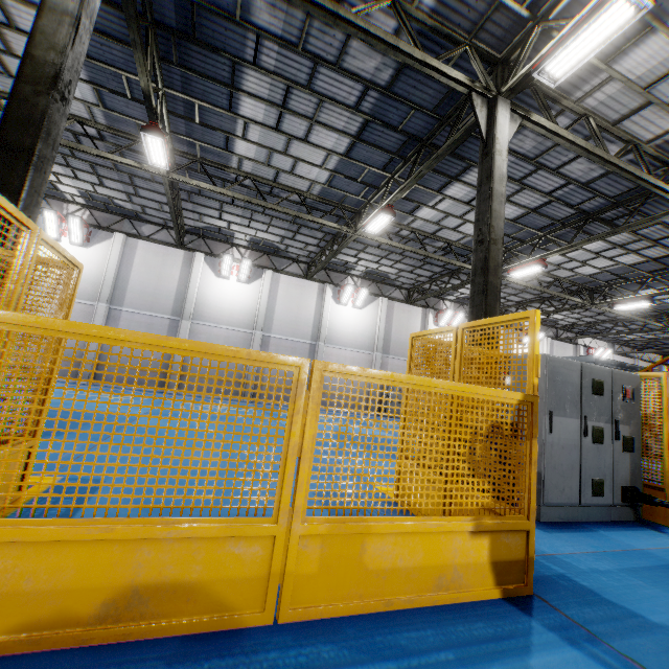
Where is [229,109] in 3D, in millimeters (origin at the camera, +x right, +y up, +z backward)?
(-3136, 6724, -9984)

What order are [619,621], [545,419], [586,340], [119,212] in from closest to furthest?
1. [619,621]
2. [545,419]
3. [119,212]
4. [586,340]

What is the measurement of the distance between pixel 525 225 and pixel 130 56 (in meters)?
14.7

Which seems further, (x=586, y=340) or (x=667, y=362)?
(x=667, y=362)

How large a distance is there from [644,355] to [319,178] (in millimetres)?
38523

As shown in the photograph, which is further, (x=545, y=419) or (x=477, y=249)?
(x=477, y=249)

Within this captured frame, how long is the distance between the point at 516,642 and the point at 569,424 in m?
3.47

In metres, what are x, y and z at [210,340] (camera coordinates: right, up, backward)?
(-7.06, -0.33, -19.08)

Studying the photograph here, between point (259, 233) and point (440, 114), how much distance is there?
1153 centimetres

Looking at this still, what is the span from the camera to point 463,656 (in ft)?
5.96

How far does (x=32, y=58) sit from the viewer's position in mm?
4227

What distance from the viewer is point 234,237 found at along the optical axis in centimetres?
1923

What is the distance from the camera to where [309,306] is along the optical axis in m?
21.4

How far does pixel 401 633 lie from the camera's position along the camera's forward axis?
6.34ft

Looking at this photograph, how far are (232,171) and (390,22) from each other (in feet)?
25.1

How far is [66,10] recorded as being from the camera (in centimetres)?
442

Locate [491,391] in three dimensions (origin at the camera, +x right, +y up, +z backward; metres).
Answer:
(1.23, -0.44, -2.61)

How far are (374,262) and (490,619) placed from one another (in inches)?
751

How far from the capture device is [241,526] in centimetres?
187

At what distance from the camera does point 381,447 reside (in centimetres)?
870

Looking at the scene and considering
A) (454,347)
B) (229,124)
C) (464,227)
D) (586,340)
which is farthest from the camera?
(586,340)

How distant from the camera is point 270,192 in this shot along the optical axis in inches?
556

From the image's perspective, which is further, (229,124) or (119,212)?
(119,212)
